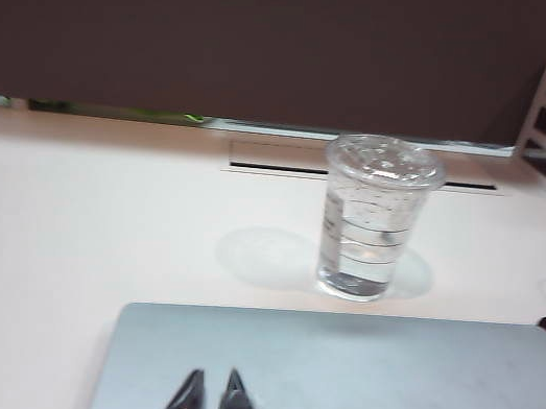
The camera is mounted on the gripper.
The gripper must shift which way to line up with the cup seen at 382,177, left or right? right
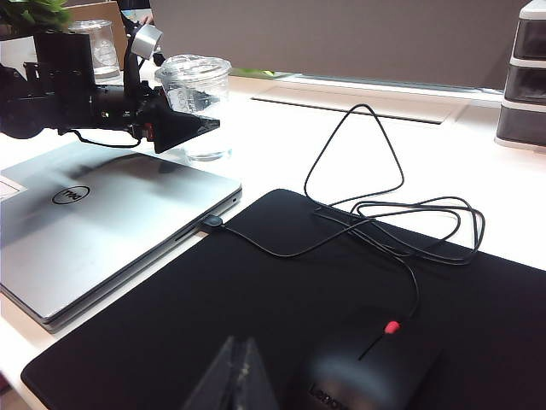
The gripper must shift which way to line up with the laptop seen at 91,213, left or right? left
